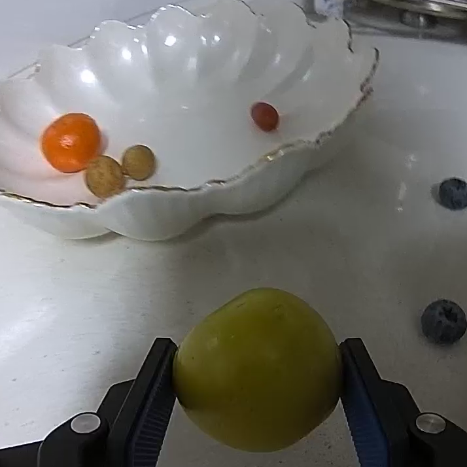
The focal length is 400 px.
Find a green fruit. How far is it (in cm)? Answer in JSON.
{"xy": [259, 368], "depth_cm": 9.3}
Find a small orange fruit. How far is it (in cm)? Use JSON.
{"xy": [70, 141], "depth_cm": 25.2}
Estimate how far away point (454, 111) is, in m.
0.308
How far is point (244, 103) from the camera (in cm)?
31.3
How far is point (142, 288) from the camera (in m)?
0.210
